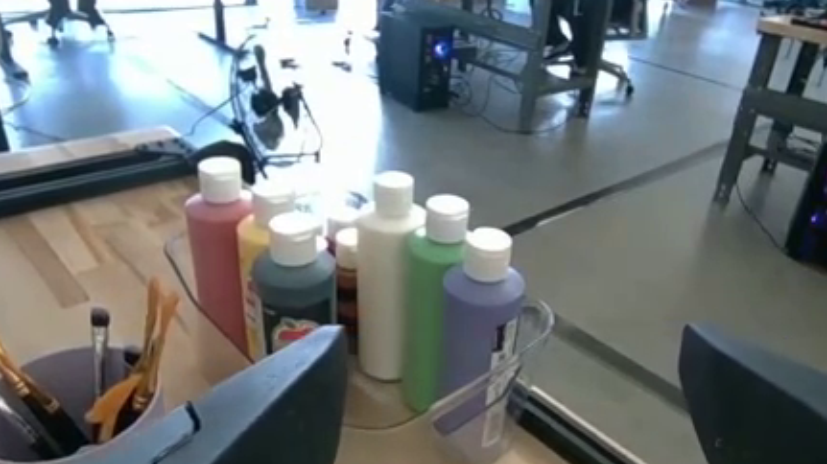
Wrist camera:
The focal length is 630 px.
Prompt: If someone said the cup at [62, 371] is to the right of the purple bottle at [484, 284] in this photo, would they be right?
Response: No.

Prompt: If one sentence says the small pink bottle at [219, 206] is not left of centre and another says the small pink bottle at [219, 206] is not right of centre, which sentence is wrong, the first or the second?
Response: The first.

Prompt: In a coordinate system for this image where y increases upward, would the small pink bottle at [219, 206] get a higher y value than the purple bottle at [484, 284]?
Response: Yes.

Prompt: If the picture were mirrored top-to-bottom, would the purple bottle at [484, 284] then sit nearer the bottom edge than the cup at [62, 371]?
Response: Yes.

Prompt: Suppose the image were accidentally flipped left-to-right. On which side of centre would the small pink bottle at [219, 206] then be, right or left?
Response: Right.

